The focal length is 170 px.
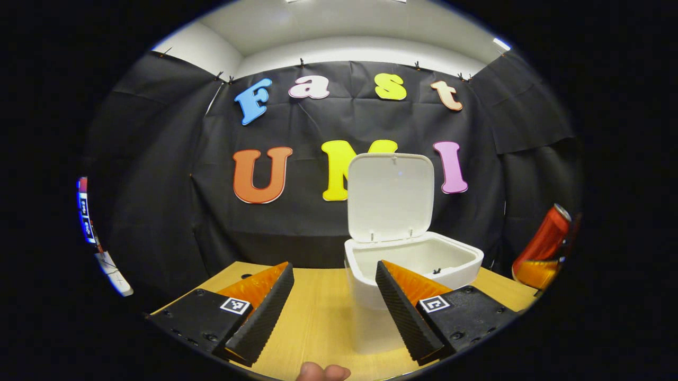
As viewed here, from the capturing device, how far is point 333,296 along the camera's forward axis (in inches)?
17.51

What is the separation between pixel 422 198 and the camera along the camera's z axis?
32.4cm

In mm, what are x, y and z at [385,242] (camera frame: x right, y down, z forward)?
(101, 113, 326)

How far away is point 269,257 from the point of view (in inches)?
26.12

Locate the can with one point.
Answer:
(545, 238)

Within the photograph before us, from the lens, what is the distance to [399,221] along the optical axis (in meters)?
0.328

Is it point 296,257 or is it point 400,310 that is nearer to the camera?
point 400,310

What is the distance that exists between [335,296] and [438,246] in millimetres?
370

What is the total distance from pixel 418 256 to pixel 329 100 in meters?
0.846

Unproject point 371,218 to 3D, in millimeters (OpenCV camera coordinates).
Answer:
(67, 56, 325)

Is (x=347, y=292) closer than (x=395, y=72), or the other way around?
(x=347, y=292)

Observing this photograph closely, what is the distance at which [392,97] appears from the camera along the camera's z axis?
745 millimetres

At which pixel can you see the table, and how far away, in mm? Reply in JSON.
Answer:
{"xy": [317, 318], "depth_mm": 332}

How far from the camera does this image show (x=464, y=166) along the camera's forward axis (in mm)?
672

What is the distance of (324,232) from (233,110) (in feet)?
2.975

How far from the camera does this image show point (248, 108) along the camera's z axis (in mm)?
742

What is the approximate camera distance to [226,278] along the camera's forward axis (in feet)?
1.532

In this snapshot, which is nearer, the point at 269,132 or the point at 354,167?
the point at 354,167

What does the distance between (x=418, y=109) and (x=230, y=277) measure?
49.59 inches

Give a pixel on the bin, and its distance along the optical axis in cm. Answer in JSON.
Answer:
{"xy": [413, 264], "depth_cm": 31.8}
